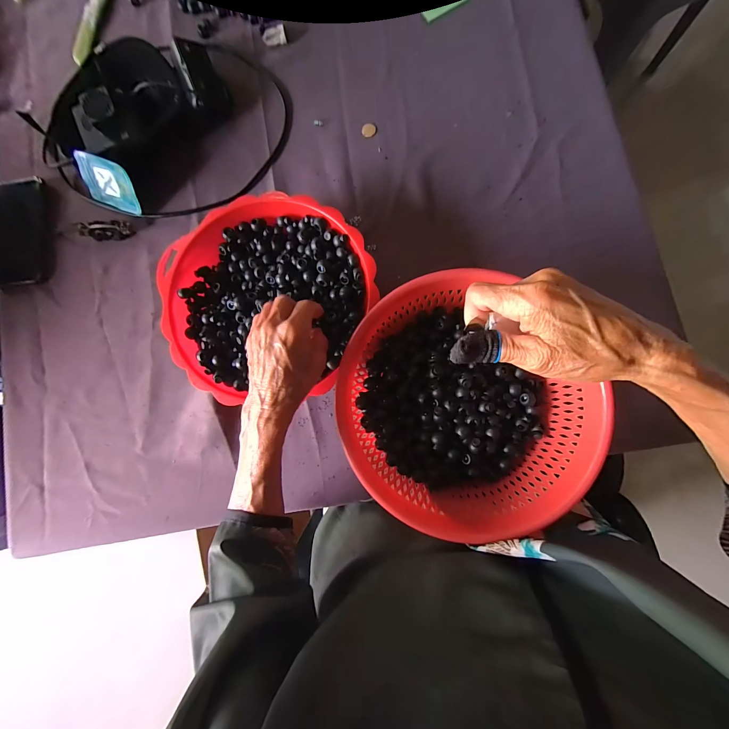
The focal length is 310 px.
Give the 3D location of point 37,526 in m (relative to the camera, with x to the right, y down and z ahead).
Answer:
(-0.438, 0.217, 0.416)

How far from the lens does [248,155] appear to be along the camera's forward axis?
1.481 feet

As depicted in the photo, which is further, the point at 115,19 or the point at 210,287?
the point at 115,19

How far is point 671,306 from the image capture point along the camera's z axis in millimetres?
388

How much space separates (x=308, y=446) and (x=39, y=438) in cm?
39.2

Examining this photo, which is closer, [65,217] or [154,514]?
[154,514]

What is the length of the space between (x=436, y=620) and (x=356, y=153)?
534 mm

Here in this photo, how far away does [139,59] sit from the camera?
0.426 meters

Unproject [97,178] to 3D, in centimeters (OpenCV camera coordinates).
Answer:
(-37.6, -26.1, 43.6)

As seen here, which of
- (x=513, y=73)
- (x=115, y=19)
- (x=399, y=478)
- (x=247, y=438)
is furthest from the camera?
(x=115, y=19)

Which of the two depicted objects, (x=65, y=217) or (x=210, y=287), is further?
(x=65, y=217)

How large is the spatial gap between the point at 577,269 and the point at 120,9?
794mm

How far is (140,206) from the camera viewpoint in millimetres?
444

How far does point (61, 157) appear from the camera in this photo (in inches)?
18.14

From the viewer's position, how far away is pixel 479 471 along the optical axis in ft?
1.131

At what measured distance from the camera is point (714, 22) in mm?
1288

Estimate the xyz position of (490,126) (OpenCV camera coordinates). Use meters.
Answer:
(0.175, -0.329, 0.429)

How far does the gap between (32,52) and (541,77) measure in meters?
0.797

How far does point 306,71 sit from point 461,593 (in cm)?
66.7

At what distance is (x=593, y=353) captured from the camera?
0.184m

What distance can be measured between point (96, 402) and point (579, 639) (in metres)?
0.576

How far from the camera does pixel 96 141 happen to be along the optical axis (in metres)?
0.428

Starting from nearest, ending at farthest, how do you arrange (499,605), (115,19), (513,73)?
(499,605) → (513,73) → (115,19)
